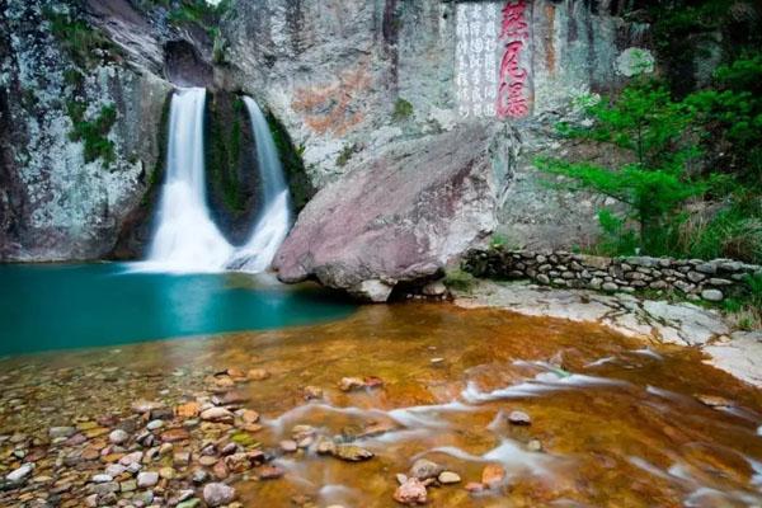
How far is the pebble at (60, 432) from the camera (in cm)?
291.6
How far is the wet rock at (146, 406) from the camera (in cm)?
324.4
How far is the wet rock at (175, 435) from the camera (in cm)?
286.5
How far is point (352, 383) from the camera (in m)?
3.60
